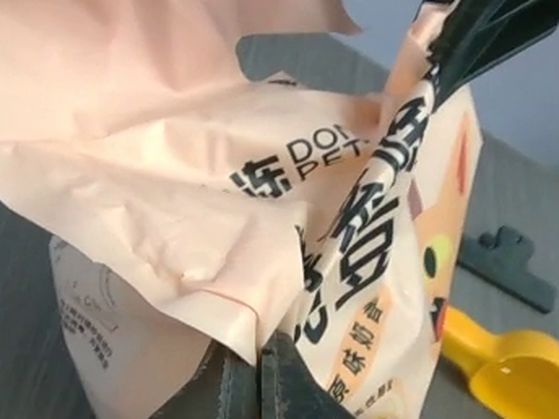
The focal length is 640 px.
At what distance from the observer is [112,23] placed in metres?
0.176

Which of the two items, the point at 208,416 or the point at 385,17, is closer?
the point at 208,416

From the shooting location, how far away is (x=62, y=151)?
155 mm

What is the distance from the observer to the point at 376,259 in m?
0.187

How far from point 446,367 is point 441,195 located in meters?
0.195

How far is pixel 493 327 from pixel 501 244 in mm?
63

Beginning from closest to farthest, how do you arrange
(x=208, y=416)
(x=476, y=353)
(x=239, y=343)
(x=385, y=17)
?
(x=208, y=416), (x=239, y=343), (x=476, y=353), (x=385, y=17)

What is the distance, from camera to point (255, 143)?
180 millimetres

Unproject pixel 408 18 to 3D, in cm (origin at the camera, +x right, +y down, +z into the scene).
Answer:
(10.6, -15.6, 53.9)

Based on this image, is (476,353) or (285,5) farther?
(476,353)

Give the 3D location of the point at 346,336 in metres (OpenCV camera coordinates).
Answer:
(0.019, 0.037, 0.181)

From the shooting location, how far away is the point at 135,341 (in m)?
0.162

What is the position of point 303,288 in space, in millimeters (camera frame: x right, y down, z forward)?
(6, 19, 151)

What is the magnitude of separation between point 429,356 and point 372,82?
33.6 centimetres

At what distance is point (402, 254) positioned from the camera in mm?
198

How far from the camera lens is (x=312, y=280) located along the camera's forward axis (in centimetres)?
16.3

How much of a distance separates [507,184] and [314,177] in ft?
1.335

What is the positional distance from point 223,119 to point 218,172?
16mm

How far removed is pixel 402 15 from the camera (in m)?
0.538

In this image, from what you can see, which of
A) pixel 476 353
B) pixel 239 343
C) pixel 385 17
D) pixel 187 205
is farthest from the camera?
pixel 385 17

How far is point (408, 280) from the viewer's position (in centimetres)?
20.1

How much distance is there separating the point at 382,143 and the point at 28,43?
99 millimetres
